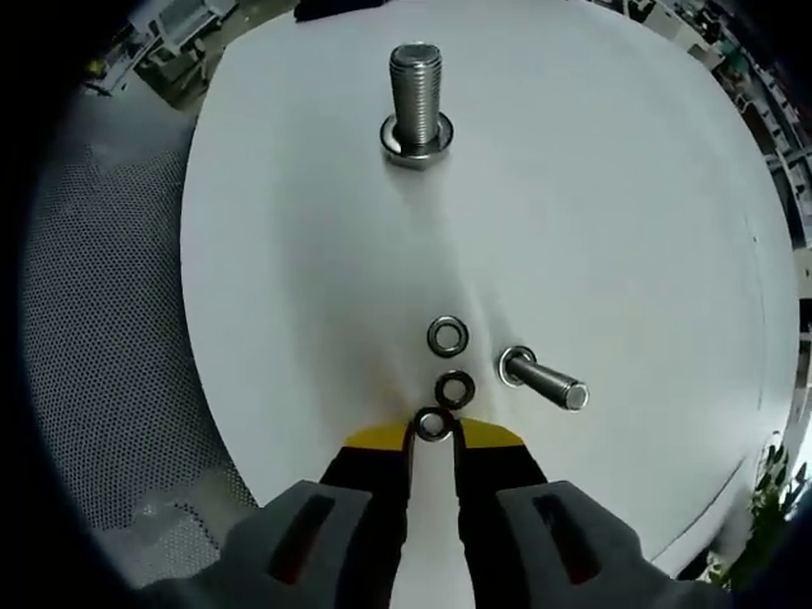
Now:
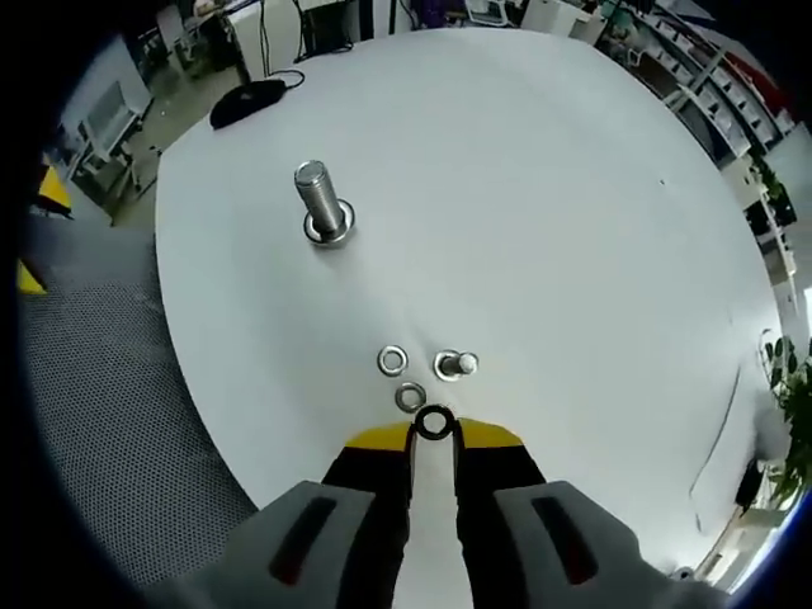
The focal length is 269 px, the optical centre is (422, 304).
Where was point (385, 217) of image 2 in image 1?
[488, 153]
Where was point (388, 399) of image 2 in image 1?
[427, 384]
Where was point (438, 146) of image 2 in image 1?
[564, 100]
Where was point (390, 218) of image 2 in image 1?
[494, 156]
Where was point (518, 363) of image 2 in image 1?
[587, 387]
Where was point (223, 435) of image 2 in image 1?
[211, 363]
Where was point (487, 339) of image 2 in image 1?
[567, 347]
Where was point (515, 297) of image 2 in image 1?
[611, 307]
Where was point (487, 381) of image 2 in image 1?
hidden
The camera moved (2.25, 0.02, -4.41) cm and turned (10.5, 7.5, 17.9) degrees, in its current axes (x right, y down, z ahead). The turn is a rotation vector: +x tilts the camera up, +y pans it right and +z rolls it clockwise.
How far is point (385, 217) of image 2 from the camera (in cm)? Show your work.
Match in image 1: (488, 153)
Lens distortion: too large to triangulate
Depth by eye: about 18.9 cm
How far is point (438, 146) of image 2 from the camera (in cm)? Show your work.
Match in image 1: (564, 100)
Lens distortion: too large to triangulate
Depth by eye: about 21.1 cm
